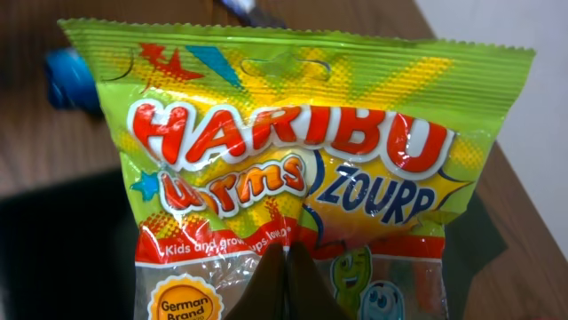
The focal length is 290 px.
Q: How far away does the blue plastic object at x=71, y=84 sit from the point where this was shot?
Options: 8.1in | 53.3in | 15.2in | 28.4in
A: 8.1in
